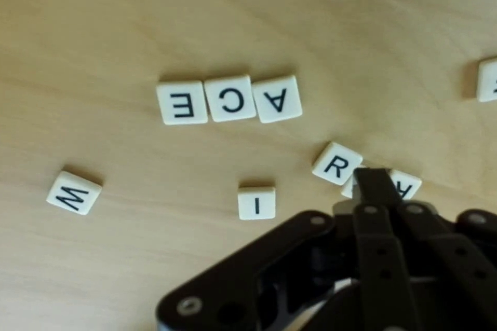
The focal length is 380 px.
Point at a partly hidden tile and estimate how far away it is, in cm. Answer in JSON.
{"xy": [339, 160], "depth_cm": 18.4}
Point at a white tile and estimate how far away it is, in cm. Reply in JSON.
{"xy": [74, 191], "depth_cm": 17.5}
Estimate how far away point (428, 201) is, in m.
0.21
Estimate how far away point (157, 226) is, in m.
0.20
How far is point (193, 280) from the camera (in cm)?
9.4
